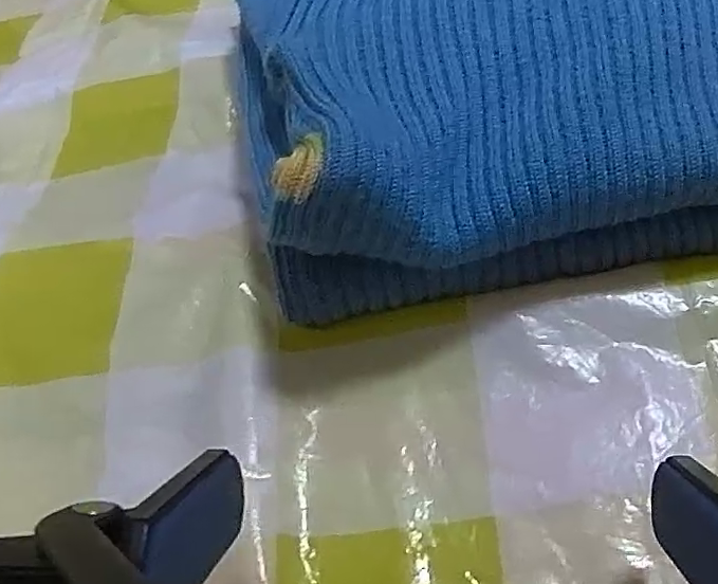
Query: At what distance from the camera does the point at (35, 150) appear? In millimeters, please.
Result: About 334 millimeters.
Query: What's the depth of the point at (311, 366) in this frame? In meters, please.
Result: The camera is 0.221 meters from the point at (311, 366).
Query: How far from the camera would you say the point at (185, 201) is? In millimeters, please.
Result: 281 millimeters, roughly.
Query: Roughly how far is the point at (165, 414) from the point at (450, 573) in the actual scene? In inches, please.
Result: Estimated: 3.7 inches.
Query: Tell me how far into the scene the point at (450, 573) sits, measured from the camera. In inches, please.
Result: Close to 6.9 inches.
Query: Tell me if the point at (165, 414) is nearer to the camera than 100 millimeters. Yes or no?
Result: No.
